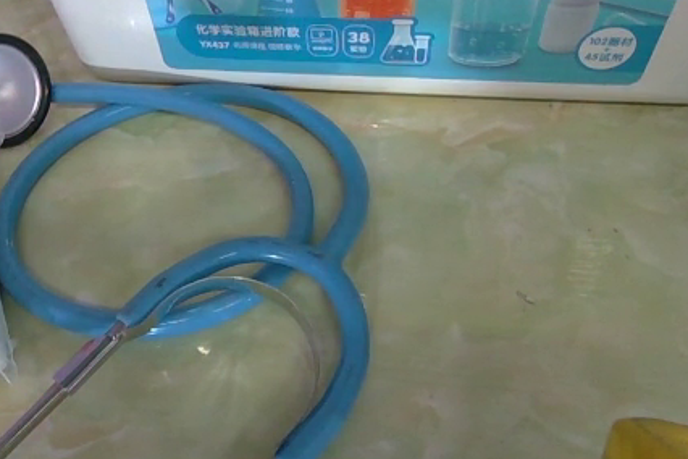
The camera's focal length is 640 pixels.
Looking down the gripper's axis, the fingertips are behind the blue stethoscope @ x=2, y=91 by seven inches.
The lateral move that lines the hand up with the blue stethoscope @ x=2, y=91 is four inches left.
